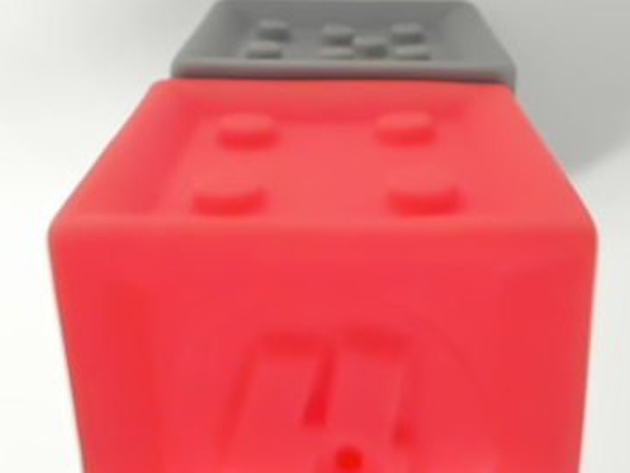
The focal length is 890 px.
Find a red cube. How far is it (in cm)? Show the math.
Pixel: (326, 282)
Edges: (61, 314), (588, 314)
Apparent size = 588 − 61 = 527 px
Actual size ≈ 5.2 cm
Depth = focal length × actual size ÷ apparent size = 890 × 5.2 ÷ 527 = 8.8 cm
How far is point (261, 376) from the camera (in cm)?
9.5
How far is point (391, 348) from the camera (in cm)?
9.4
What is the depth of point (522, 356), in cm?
9.2
